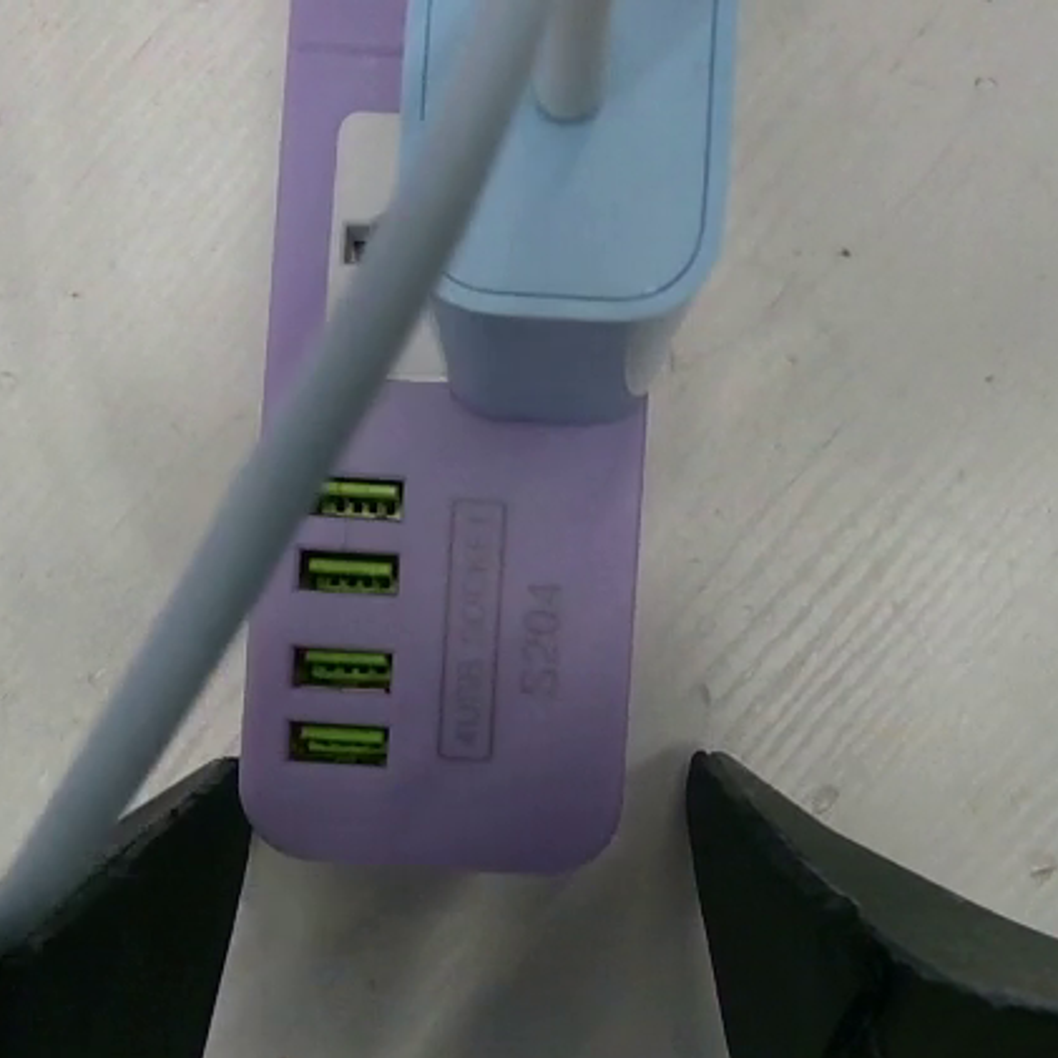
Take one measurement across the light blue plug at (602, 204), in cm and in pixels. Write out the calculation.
Actual size ≈ 1.9 cm
Endpoints: (500, 158), (715, 256)
Size in pixels = √((715 − 500)² + (256 − 158)²) = 236 px
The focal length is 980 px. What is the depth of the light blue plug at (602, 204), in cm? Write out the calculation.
Distance from the camera = focal length × actual size ÷ size in pixels = 980 × 1.9 ÷ 236 = 7.9 cm
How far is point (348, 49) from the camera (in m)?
0.122
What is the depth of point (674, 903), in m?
0.152
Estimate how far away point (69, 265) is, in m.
0.154
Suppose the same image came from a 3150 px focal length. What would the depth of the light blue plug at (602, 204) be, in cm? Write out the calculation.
Distance from the camera = focal length × actual size ÷ size in pixels = 3150 × 1.9 ÷ 236 = 25.4 cm
